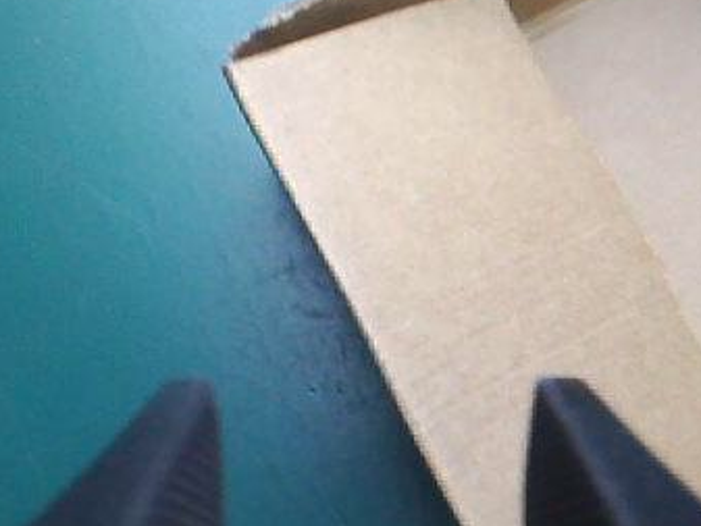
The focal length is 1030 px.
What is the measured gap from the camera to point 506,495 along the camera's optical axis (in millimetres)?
249

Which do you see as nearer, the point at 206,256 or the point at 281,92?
the point at 281,92

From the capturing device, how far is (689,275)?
37.0 centimetres

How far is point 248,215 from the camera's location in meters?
0.393

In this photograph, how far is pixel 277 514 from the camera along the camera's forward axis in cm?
38.0

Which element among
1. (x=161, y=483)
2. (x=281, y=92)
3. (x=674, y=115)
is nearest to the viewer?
(x=161, y=483)

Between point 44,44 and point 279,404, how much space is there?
0.169 meters

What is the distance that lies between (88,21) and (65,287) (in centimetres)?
10.5

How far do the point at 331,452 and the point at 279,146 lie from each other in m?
0.167

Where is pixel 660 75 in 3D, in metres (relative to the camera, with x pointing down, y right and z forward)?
(-0.070, 0.116, 0.380)

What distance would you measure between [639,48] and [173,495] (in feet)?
1.078

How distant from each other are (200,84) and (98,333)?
4.05 inches

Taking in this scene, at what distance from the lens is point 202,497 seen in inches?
4.21

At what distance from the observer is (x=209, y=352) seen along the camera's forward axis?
1.273ft

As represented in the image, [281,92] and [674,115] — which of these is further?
[674,115]

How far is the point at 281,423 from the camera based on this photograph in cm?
38.4

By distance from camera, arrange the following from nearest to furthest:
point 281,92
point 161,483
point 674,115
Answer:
point 161,483 < point 281,92 < point 674,115

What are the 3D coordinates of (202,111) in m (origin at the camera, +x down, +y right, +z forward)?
(-0.059, -0.057, 0.397)

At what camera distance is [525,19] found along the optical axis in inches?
14.96

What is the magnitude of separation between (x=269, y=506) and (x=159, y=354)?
69mm

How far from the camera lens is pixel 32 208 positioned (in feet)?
1.305

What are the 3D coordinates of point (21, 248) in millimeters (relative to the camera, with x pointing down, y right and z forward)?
(-6, -125, 396)
